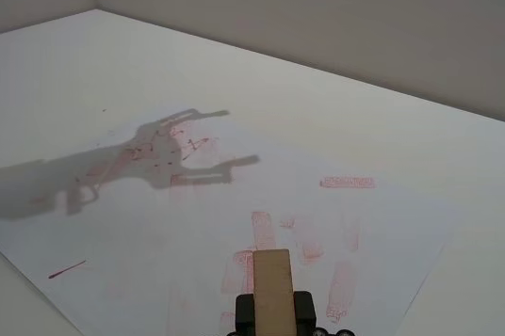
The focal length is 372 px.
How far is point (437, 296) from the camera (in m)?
0.194
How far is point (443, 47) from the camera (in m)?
0.345
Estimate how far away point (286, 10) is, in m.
0.434
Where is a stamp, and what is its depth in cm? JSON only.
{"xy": [272, 287], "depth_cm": 16.7}
